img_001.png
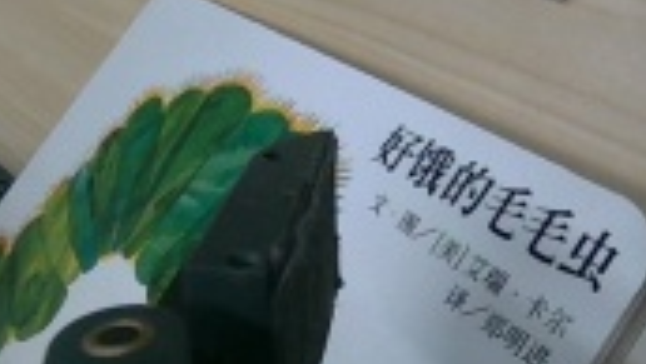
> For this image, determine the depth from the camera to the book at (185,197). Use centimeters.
20.6 cm
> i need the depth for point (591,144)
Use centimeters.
16.8 cm
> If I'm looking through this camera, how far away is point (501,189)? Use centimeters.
15.8 cm
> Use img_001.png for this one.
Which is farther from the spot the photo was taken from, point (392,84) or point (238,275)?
point (392,84)
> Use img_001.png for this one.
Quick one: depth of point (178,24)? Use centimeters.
24.1 cm
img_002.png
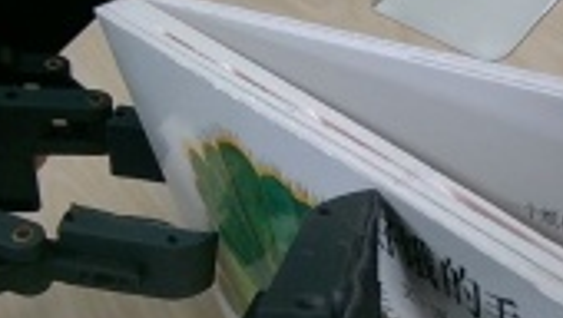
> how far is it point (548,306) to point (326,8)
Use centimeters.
30.8 cm
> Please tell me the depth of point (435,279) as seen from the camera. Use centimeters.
9.6 cm
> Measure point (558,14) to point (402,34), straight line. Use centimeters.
7.3 cm
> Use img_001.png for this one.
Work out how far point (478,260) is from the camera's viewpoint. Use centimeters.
15.1 cm
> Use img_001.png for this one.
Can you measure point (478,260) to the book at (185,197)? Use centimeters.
8.3 cm
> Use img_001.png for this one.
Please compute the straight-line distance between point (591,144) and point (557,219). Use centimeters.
3.5 cm
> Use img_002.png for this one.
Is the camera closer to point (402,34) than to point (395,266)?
no
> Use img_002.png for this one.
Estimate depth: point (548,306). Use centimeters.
7.5 cm
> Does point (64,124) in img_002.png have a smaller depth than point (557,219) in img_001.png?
no
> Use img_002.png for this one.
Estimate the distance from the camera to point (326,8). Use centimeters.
36.9 cm
